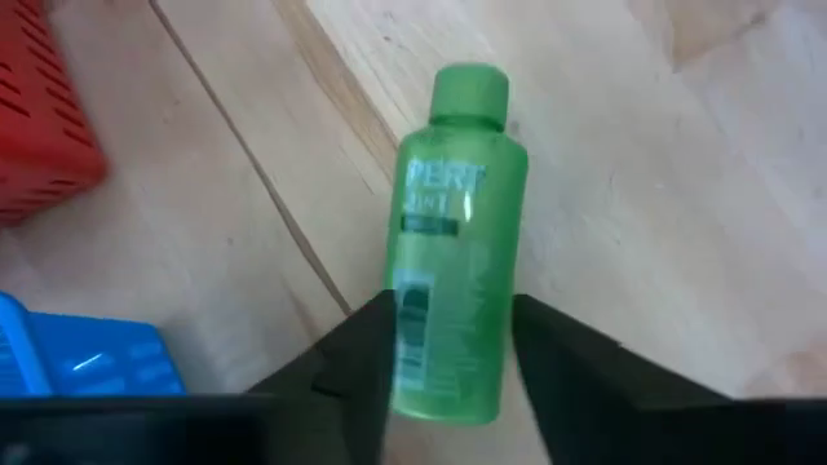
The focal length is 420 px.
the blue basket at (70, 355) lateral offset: 7.7cm to the left
